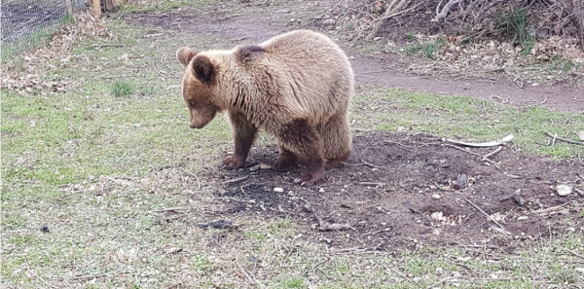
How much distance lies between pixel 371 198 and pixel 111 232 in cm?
200

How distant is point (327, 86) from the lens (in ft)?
19.0

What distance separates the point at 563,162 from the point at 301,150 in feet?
7.66

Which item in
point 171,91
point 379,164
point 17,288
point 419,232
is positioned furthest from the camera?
point 171,91

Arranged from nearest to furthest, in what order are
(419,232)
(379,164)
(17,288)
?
(17,288)
(419,232)
(379,164)

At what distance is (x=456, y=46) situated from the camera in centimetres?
1023

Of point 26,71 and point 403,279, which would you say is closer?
point 403,279

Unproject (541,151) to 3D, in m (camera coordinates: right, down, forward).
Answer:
(2.32, 0.06, 6.20)

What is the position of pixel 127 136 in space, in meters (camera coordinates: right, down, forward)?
(-1.69, -0.08, 6.84)

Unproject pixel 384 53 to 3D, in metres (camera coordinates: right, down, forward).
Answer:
(1.49, -1.46, 10.67)

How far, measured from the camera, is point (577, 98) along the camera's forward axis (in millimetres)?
8180

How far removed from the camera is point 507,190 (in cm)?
529

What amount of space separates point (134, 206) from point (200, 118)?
3.22 feet

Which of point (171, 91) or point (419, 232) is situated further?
point (171, 91)

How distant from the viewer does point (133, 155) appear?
6.30 metres

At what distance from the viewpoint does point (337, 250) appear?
14.7 ft

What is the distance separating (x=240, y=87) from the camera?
5.46 m

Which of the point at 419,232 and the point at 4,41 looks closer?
the point at 419,232

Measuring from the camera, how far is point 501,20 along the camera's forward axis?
1009 cm

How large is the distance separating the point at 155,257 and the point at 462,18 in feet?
25.3

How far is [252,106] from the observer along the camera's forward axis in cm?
550

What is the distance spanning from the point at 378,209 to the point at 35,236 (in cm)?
247

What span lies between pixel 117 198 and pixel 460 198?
2698 mm
